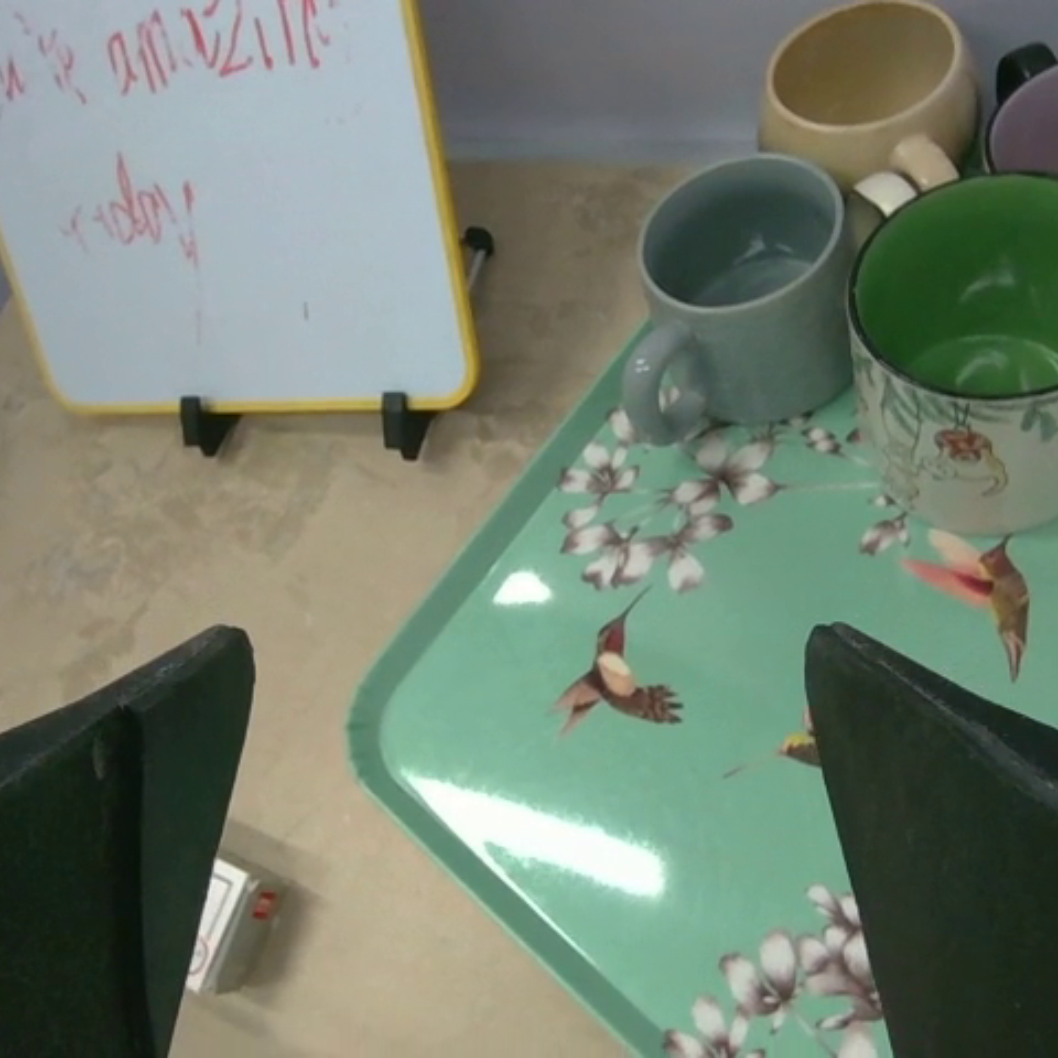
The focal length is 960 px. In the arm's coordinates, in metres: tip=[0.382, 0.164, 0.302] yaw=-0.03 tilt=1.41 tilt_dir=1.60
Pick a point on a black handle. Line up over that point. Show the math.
Black handle: pixel (1030, 60)
Where the gripper would land: (796, 896)
Gap right in the image ≈ 0.157 m
Gap up in the image ≈ 0.325 m
Image right, in the arm's axes = (cos(yaw), sin(yaw)) = (cos(-0.03), sin(-0.03)) = (1.000, -0.030)
Image up, in the arm's axes = (-sin(yaw), cos(yaw)) = (0.030, 1.000)
Move = gap right · image right + gap up · image up = 0.157 · (1.000, -0.030) + 0.325 · (0.030, 1.000) = (0.167, 0.320) m
Target = tip + move = (0.382, 0.164) + (0.167, 0.320) = (0.549, 0.484) m
Length of the move = √(0.167² + 0.320²) = 0.361 m
Lined up to begin with (within 0.02 m)? 0.361 ≥ 0.02, so no
